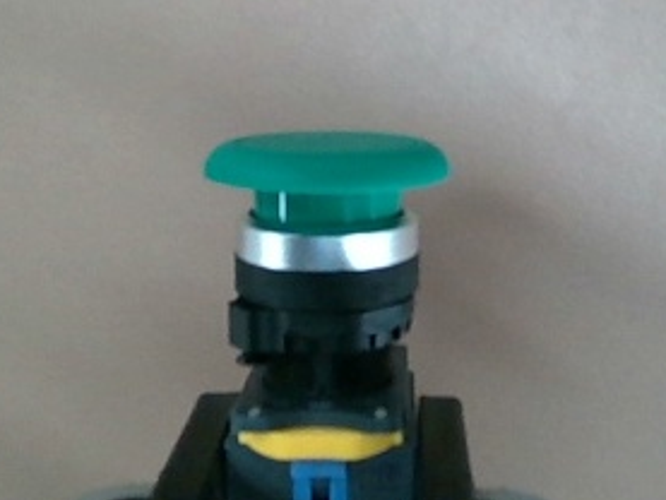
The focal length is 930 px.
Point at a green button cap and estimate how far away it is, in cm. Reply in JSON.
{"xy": [323, 183], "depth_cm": 13.6}
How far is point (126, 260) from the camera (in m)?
0.326
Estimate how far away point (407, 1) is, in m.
0.314
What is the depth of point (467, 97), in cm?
31.4
